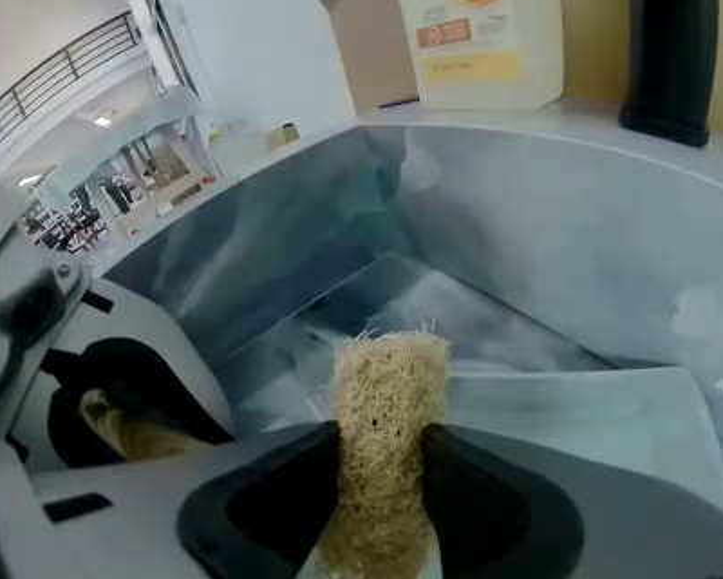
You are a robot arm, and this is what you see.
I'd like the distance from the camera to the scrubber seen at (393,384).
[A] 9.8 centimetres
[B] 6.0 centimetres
A
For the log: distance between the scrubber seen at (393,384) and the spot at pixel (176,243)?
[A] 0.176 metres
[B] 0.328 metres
A
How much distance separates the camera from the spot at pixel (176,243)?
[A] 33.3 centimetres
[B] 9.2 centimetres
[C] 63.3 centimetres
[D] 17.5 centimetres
D
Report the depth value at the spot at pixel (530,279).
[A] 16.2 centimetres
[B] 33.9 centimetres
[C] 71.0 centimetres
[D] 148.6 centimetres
A
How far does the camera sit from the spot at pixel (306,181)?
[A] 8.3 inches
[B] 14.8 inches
A
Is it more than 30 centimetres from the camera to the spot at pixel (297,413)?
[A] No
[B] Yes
A
